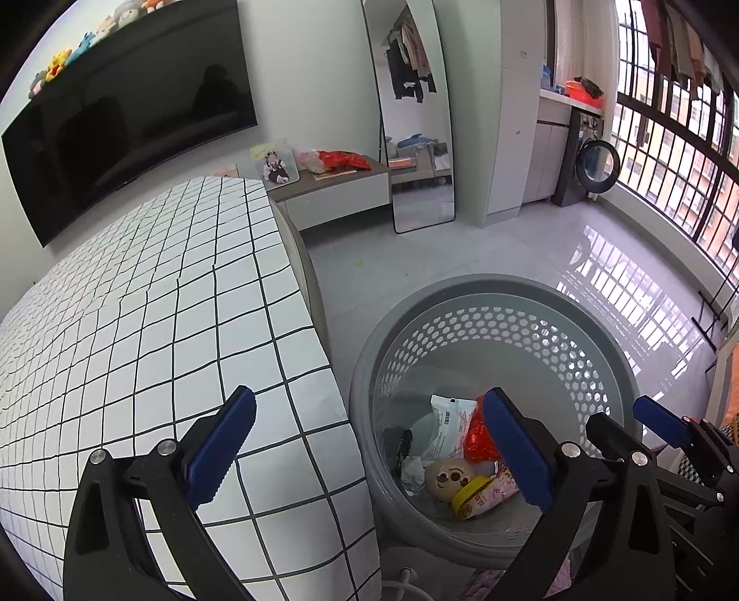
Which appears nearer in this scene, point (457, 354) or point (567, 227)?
point (457, 354)

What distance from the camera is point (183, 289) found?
250 millimetres

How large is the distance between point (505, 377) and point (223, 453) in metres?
0.351

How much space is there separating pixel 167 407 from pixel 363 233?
1.493 meters

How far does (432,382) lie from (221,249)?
30.8 centimetres

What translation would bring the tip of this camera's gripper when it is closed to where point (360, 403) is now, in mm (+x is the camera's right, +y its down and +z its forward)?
(-6, 30, 58)

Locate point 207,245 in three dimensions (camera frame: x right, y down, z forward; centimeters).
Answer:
(-20.1, -7.9, 30.3)

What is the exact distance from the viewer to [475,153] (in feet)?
4.340

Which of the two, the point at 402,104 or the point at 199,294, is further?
the point at 402,104

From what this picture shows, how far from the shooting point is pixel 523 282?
0.263m

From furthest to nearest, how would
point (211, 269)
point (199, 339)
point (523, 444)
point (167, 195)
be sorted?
point (167, 195), point (211, 269), point (199, 339), point (523, 444)

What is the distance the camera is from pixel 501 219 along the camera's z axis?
1.599 metres

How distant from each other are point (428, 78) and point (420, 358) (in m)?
1.487

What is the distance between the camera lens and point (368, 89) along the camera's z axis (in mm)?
1135

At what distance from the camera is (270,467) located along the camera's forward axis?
139 mm

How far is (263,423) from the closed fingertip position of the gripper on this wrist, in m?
0.080

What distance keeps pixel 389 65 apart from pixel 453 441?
148.3cm

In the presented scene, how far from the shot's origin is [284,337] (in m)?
0.202

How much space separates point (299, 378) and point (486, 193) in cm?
158.5

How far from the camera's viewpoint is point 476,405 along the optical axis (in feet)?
1.263

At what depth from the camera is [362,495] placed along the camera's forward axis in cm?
14.6

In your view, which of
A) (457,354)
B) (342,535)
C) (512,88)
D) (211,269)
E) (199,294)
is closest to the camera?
(342,535)

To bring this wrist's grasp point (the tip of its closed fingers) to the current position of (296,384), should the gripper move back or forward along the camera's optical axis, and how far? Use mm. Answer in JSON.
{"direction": "forward", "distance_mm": 44}

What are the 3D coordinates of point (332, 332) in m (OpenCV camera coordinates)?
(-0.148, 0.090, 1.114)

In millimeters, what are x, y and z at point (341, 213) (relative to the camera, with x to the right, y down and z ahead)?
(-146, -480, 1360)

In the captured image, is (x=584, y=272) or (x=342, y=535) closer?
(x=342, y=535)

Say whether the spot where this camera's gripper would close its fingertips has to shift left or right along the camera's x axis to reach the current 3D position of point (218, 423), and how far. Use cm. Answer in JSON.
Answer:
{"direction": "left", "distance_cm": 4.7}
